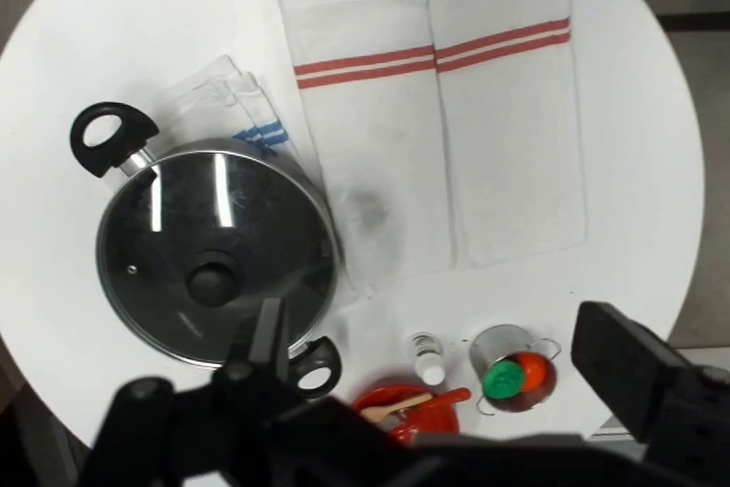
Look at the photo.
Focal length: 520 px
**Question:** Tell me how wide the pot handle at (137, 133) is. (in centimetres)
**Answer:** The pot handle at (137, 133): about 7.6 centimetres.

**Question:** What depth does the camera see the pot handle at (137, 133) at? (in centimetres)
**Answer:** The depth is 49.0 centimetres.

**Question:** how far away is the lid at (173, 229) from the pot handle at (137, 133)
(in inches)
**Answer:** The distance is about 3.8 inches.

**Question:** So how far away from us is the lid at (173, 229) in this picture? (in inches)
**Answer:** Roughly 20.3 inches from the viewpoint.

